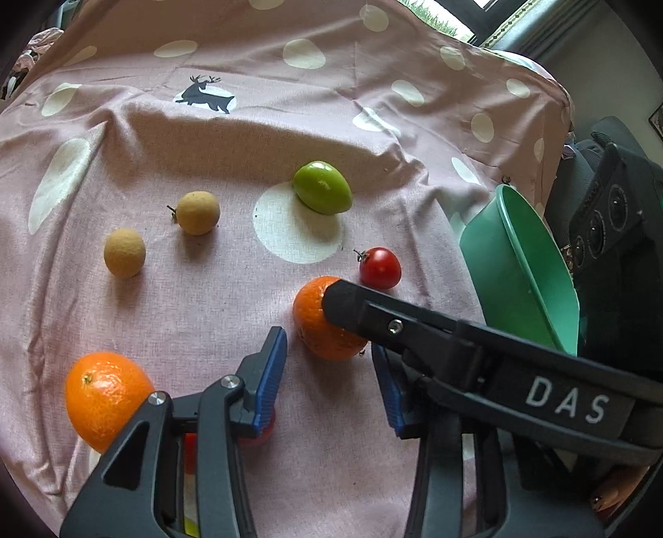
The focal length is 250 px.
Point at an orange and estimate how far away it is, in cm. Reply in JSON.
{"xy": [327, 340], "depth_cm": 11.0}
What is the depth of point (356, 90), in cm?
29.4
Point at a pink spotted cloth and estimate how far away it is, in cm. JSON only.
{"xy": [447, 144], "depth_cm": 37.5}
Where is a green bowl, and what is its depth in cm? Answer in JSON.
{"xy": [521, 279], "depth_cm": 13.9}
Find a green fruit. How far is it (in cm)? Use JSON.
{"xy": [318, 183], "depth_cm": 16.1}
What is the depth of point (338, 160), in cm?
18.9
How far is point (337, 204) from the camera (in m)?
0.171
